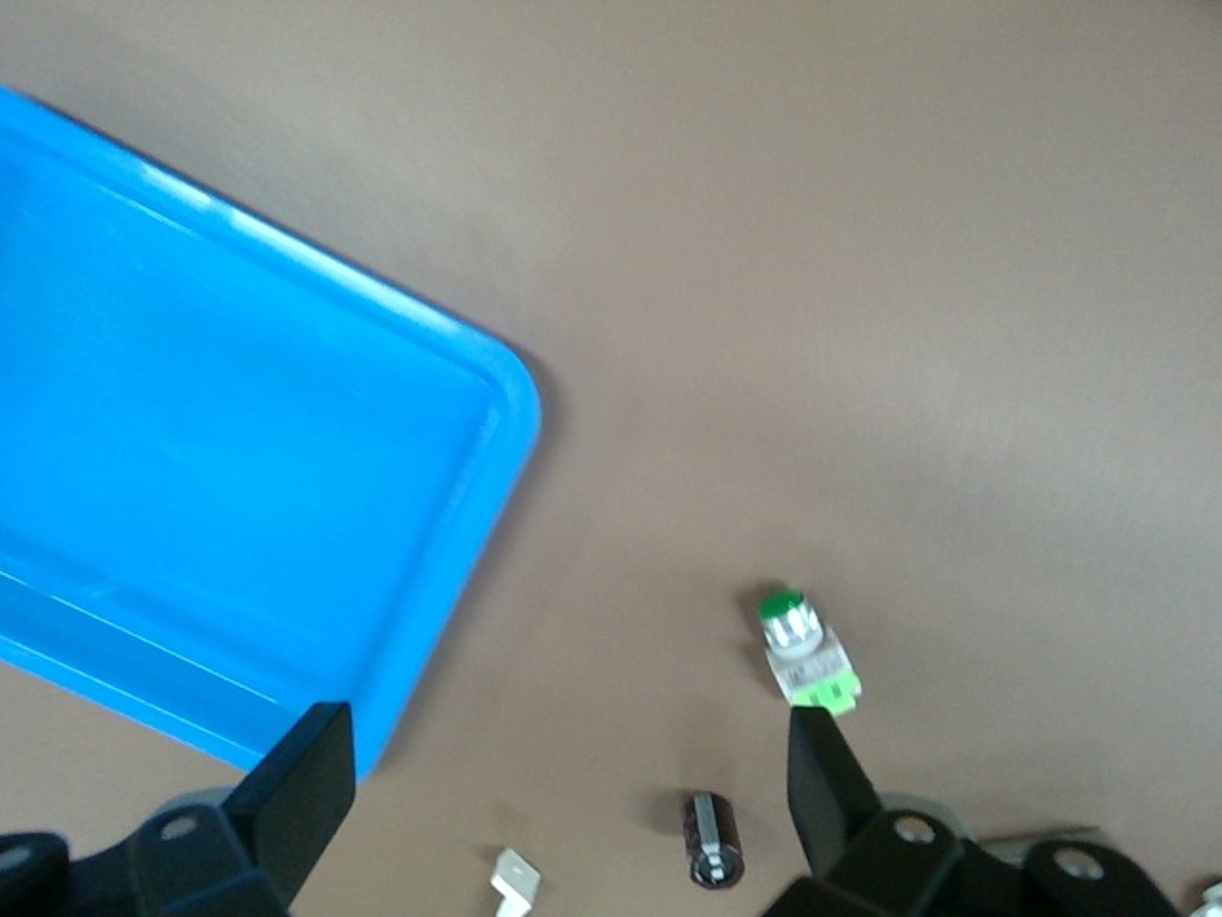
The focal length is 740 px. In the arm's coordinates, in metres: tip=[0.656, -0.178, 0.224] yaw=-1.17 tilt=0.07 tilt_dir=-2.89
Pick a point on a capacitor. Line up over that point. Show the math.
Capacitor: at (711, 831)
Going straight down, the gripper lands at: (601, 518)
Gap right in the picture ≈ 0.053 m
Gap up in the picture ≈ -0.162 m
Picture right, in the arm's axes = (cos(yaw), sin(yaw)) = (cos(-1.17), sin(-1.17)) = (0.390, -0.921)
Picture up, in the arm's axes = (-sin(yaw), cos(yaw)) = (0.921, 0.390)
Move = gap right × picture right + gap up × picture up = 0.053 × (0.390, -0.921) + (-0.162) × (0.921, 0.390) = (-0.129, -0.112) m
Target = tip + move = (0.656, -0.178) + (-0.129, -0.112) = (0.527, -0.290) m
Length of the move = √((-0.129)² + (-0.112)²) = 0.171 m
Lined up already (within 0.02 m)? 0.171 ≥ 0.02, so no
